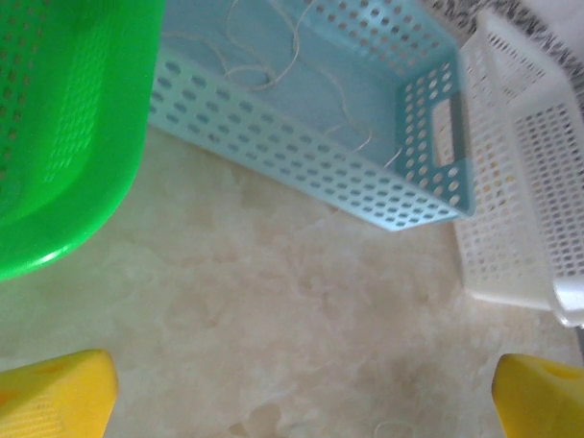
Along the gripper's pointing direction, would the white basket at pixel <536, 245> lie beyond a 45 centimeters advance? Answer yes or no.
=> no
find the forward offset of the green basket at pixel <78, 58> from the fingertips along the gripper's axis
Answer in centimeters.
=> 16.4 centimeters
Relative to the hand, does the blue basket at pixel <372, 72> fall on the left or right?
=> right
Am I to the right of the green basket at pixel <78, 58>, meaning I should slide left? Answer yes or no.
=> yes
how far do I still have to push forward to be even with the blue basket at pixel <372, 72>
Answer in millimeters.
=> 397 millimeters
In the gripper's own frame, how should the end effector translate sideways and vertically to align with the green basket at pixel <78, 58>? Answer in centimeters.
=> left: 12.8 centimeters, up: 6.8 centimeters
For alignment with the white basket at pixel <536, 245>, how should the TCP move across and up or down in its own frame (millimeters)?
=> right: 215 millimeters, down: 90 millimeters
